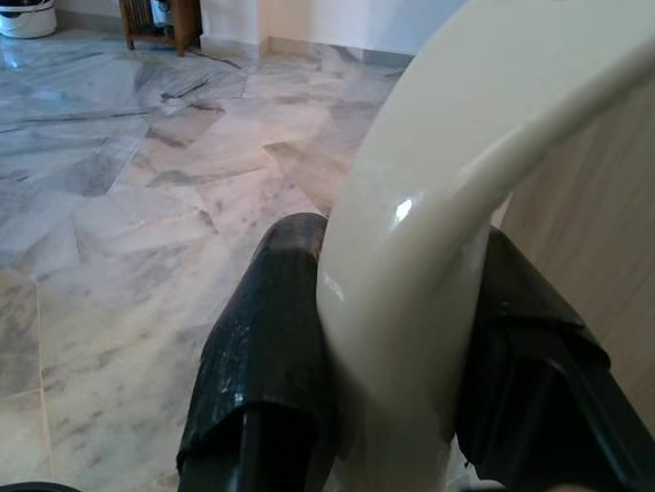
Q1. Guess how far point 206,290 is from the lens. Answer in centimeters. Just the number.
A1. 109.7

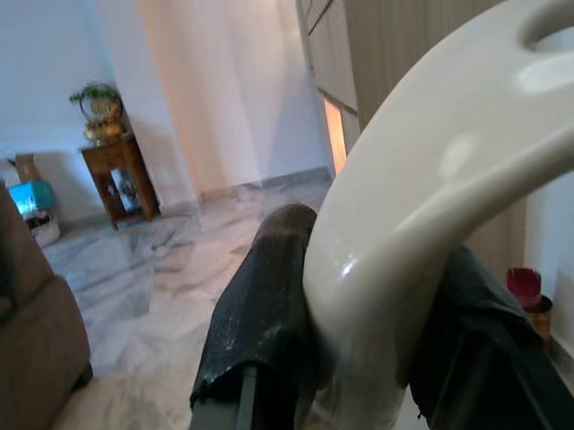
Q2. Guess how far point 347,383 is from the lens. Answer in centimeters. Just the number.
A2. 6.5

